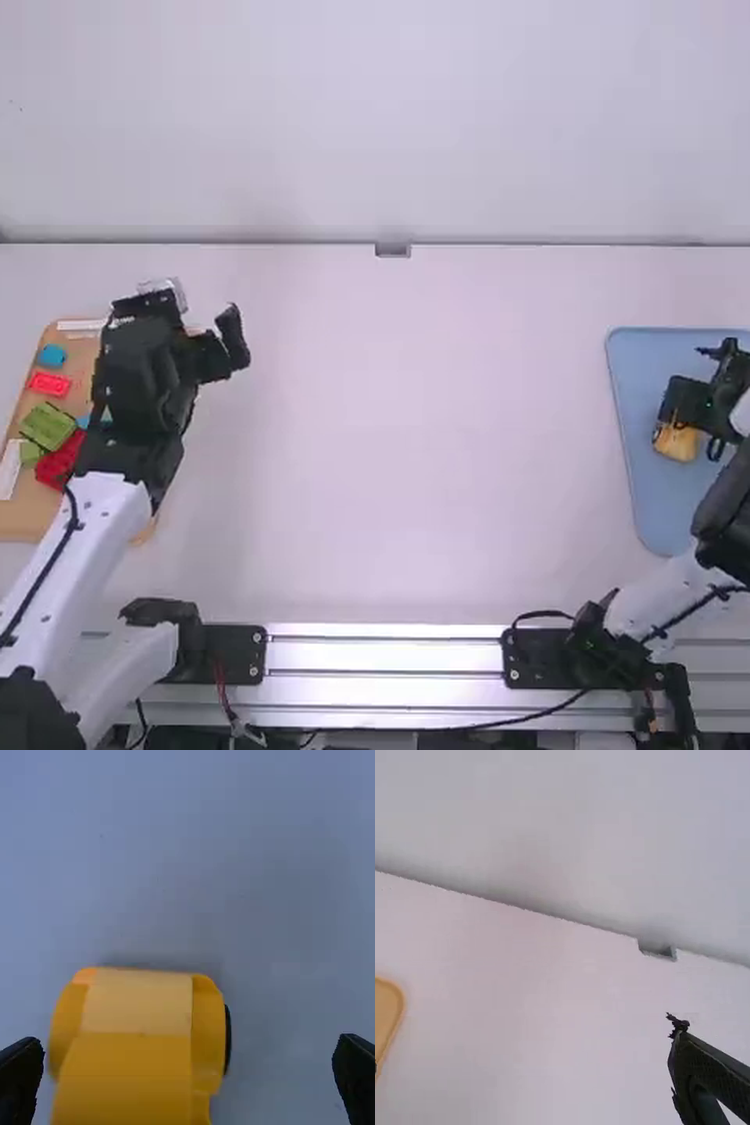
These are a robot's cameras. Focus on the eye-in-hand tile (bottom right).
Would lining up on the tan tray @ [379, 1004] mean heading right? no
how far ahead of the gripper tips is the tan tray @ [379, 1004] along its axis
Give it in centimetres. Roughly is fine. 20 centimetres
